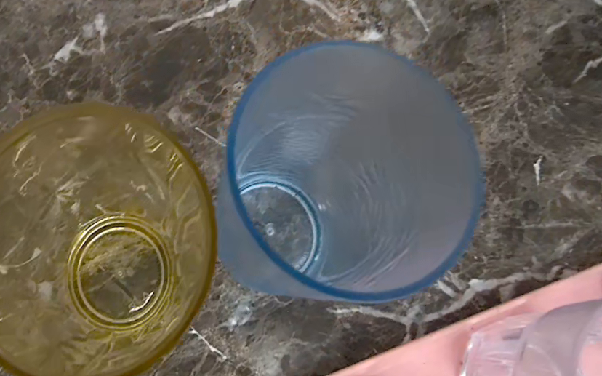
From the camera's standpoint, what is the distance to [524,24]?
37.9 centimetres

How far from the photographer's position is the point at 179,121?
301 mm

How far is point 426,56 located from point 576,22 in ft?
0.36

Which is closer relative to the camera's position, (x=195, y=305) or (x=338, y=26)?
(x=195, y=305)

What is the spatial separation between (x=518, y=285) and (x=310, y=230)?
0.12 meters

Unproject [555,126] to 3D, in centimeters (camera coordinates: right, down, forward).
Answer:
(15.5, -3.9, 36.5)

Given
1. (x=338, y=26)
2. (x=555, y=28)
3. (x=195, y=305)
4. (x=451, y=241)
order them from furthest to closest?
(x=555, y=28) → (x=338, y=26) → (x=451, y=241) → (x=195, y=305)

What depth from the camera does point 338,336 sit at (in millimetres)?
297

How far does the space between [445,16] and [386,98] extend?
0.665ft

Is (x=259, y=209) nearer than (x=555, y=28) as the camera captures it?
Yes

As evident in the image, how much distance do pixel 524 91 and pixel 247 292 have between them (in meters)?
0.22

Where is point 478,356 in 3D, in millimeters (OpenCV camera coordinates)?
(91, 85, 309)

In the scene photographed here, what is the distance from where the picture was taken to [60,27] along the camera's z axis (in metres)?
0.29

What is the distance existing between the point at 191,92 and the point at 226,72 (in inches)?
1.05

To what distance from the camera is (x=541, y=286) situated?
0.34 metres

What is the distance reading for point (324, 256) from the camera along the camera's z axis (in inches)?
11.83

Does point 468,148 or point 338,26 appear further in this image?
point 338,26

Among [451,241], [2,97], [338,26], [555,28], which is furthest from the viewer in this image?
[555,28]

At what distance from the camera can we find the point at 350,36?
1.134 feet

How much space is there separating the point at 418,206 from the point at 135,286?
0.16m

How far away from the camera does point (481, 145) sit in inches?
13.73

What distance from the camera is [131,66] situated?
30.0cm

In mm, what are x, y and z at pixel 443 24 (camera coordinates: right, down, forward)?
(92, -106, 365)
